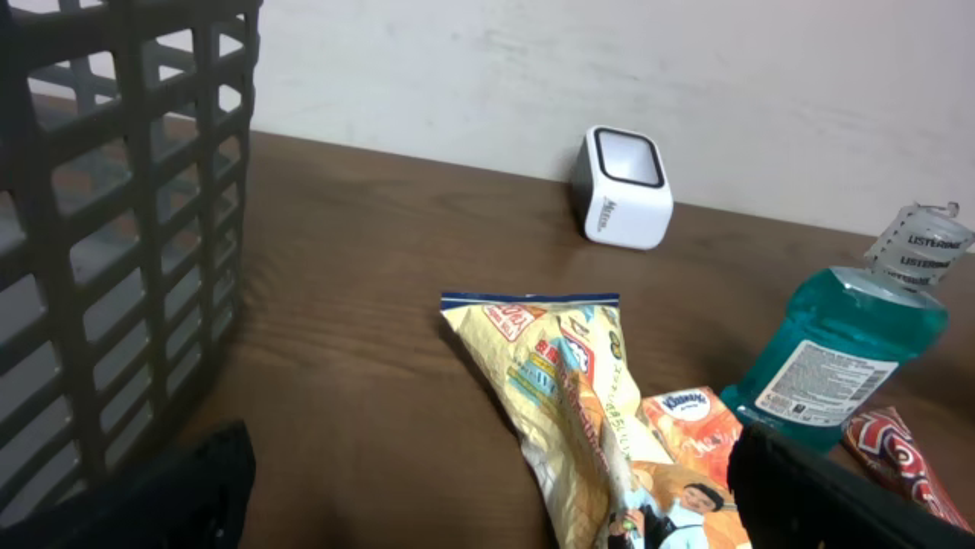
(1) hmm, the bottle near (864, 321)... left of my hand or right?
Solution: Right.
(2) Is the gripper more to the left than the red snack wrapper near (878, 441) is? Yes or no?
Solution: Yes.
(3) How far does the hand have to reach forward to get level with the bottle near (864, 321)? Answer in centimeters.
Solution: 16 cm.
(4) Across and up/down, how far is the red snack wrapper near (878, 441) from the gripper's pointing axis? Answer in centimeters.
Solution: Right 26 cm / down 17 cm.
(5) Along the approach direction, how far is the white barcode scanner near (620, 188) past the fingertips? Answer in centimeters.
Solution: 41 cm.
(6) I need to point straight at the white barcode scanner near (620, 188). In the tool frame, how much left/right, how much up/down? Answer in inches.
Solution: Right 5 in / down 3 in.
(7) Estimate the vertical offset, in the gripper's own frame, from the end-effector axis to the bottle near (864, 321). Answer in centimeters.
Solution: Down 7 cm.
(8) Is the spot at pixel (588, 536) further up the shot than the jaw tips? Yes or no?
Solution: No.
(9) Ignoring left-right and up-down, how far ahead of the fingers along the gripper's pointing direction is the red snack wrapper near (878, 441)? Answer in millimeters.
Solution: 173 mm.
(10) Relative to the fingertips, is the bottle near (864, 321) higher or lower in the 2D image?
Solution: Higher.
